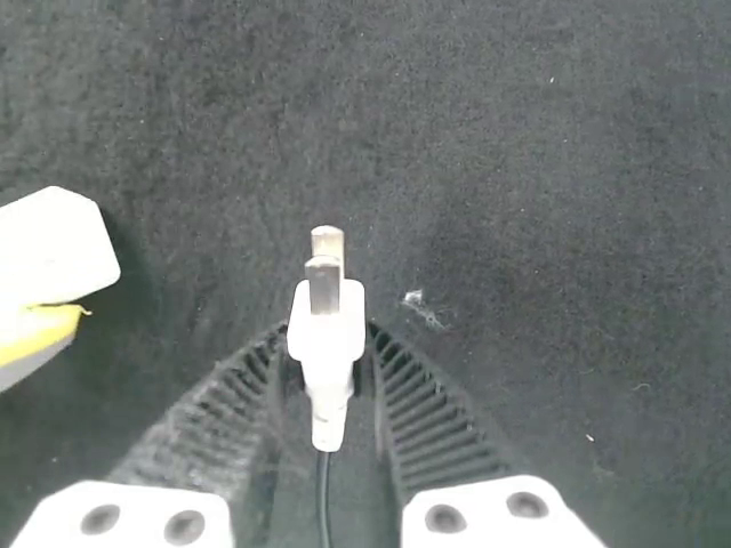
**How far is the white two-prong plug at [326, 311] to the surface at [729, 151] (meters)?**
0.159

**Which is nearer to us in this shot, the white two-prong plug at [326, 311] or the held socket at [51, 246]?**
white two-prong plug

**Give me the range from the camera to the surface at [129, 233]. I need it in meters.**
0.173

